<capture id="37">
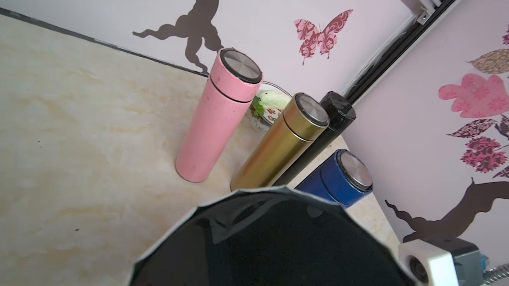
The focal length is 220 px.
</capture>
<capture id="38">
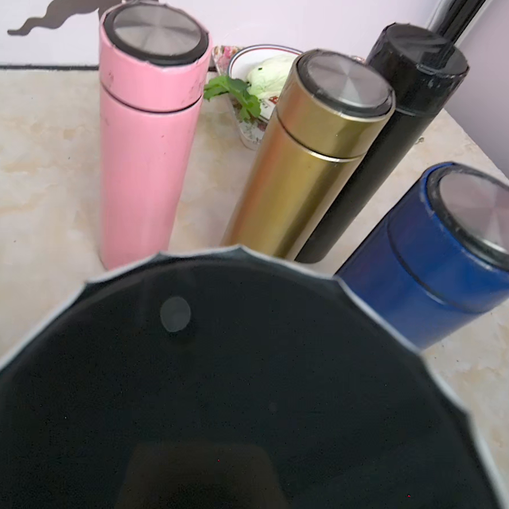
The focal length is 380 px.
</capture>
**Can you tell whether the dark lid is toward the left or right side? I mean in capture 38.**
Left

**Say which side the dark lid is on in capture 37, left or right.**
Right

